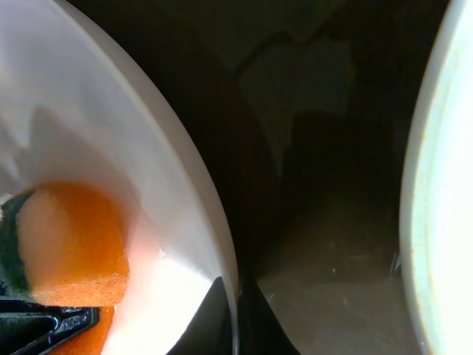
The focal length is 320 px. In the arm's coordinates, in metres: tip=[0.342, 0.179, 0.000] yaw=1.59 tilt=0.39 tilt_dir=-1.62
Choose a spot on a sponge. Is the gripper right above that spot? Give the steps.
Sponge: pixel (58, 261)
Going straight down, the gripper lands at: (246, 272)
Gap right in the picture ≈ -0.057 m
Gap up in the picture ≈ 0.004 m
Picture right, in the arm's axes = (cos(yaw), sin(yaw)) = (cos(1.59), sin(1.59)) = (-0.019, 1.000)
Picture up, in the arm's axes = (-sin(yaw), cos(yaw)) = (-1.000, -0.019)
Move = gap right × picture right + gap up × picture up = -0.057 × (-0.019, 1.000) + 0.004 × (-1.000, -0.019) = (-0.003, -0.057) m
New position = tip + move = (0.342, 0.179) + (-0.003, -0.057) = (0.339, 0.122) m
Distance to move = √((-0.003)² + (-0.057)²) = 0.057 m
Lined up (within 0.02 m)? 0.057 ≥ 0.02, so no
